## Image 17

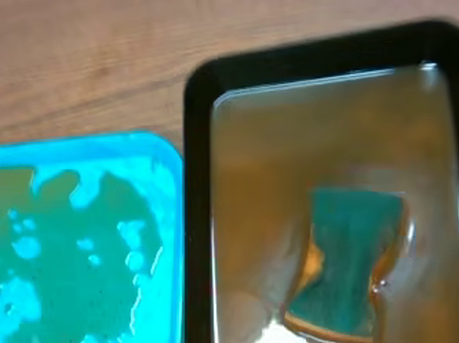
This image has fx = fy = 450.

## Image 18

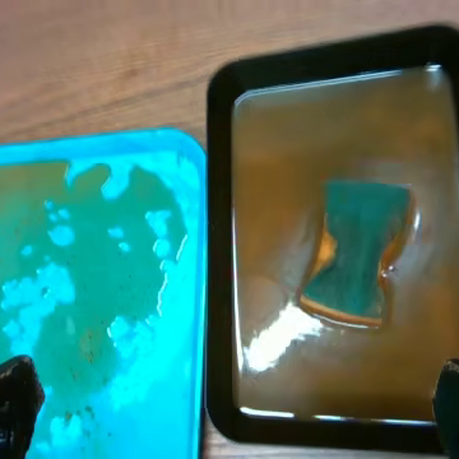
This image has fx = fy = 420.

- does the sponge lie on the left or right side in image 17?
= right
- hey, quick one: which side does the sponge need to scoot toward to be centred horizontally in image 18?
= left
